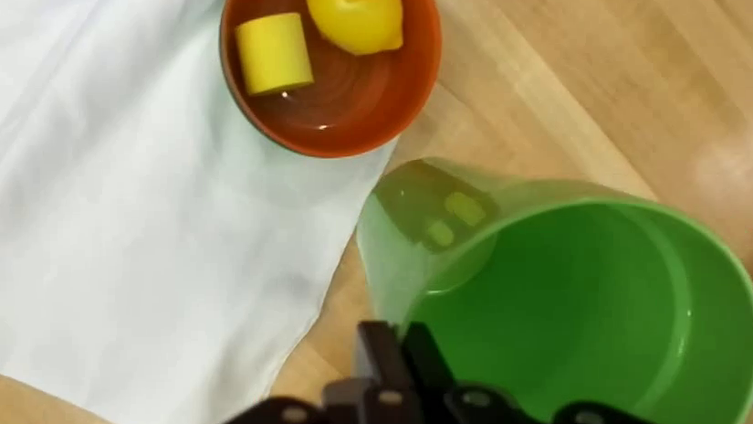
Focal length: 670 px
- gripper opening for the yellow block at <271, 39>: 3.7 cm
- the orange bowl at <332, 119> ↔ the green cup at <580, 295> distance: 22.7 cm
